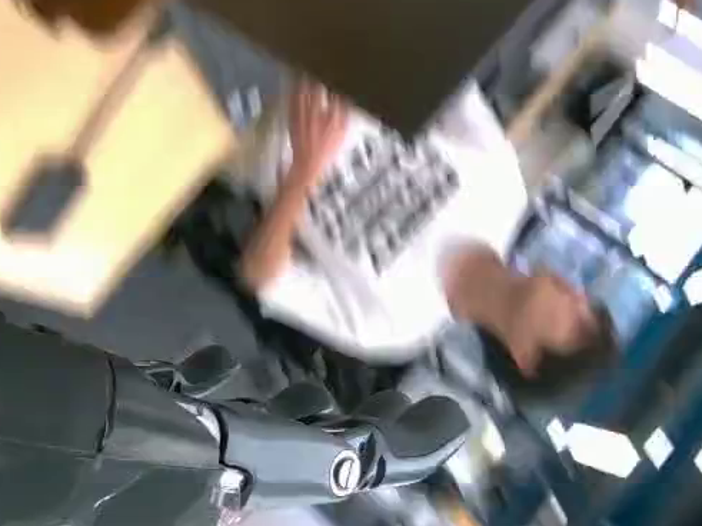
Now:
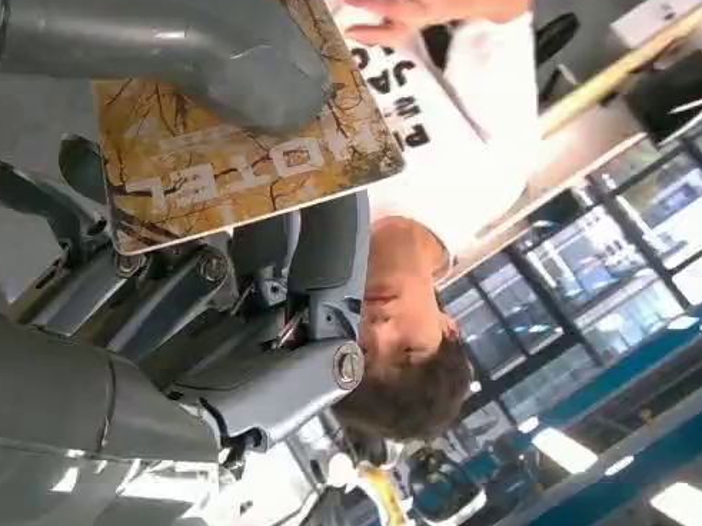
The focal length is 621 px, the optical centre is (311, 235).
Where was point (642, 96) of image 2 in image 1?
[571, 106]
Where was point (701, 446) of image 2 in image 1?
out of view
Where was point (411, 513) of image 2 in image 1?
out of view
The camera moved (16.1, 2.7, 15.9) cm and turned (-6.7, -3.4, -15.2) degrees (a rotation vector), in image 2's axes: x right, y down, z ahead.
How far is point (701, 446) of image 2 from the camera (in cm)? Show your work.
Same point in image 1: out of view, so can't triangulate
Depth ≈ 346.8 cm
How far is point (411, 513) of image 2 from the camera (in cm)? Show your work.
Same point in image 1: out of view, so can't triangulate
Depth ≈ 202.7 cm
